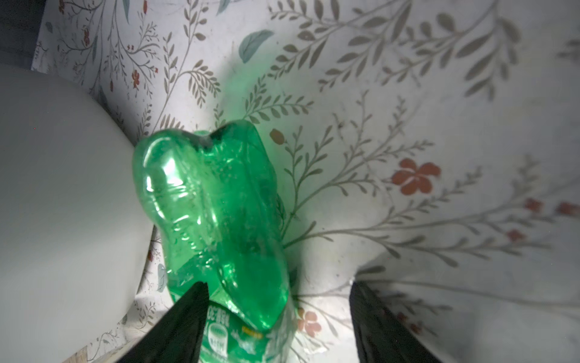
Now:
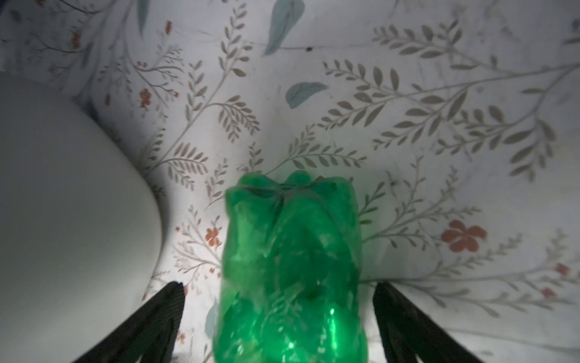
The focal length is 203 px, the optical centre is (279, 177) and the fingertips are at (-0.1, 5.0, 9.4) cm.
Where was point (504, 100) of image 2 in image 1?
[454, 4]
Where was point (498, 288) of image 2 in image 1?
[456, 233]
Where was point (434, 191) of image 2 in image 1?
[381, 128]
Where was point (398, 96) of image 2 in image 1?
[339, 26]
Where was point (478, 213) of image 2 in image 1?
[431, 147]
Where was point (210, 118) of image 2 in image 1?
[182, 87]
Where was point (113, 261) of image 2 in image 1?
[105, 221]
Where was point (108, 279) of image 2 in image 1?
[102, 236]
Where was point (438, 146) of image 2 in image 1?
[383, 76]
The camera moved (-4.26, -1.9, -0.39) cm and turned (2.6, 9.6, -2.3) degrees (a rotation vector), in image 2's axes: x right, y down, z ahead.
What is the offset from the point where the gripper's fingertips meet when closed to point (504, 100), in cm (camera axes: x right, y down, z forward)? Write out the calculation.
In image 1: (454, 4)
Lens distortion: small
With the camera's turn undone = (454, 4) rotated by (-2.6, -9.6, 2.3) degrees = (403, 43)
Shift in x = 403 − 504 = -101 px
Pixels from centre = 403 − 279 = 124 px
Depth = (focal length × move right − pixels from centre × move ahead) / shift = (203 × (-4.26) − 124 × (-0.39)) / (-101) = (-864.78 − (-48.36)) / (-101) = -816.42 / (-101) = 8.1 cm
Right of the camera ≈ 9.0 cm
Down from the camera ≈ -2.8 cm
From the fingertips = (right, down, depth) − fingertips = (9.0, -2.8, 8.1) − (-0.1, 5.0, 9.4) = (9.1, -7.8, -1.3) cm
Between the fingers? no
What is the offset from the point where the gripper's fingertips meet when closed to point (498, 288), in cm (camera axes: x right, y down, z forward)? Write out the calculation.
In image 1: (456, 233)
Lens distortion: small
With the camera's turn undone = (456, 233) rotated by (-2.6, -9.6, 2.3) degrees = (403, 242)
Shift in x = 403 − 498 = -95 px
Pixels from centre = 403 − 279 = 124 px
Depth = (focal length × move right − pixels from centre × move ahead) / shift = (203 × (-4.26) − 124 × (-0.39)) / (-95) = (-864.78 − (-48.36)) / (-95) = -816.42 / (-95) = 8.6 cm
Right of the camera ≈ 9.3 cm
Down from the camera ≈ 4.4 cm
From the fingertips = (right, down, depth) − fingertips = (9.3, 4.4, 8.6) − (-0.1, 5.0, 9.4) = (9.4, -0.6, -0.8) cm
Between the fingers? no
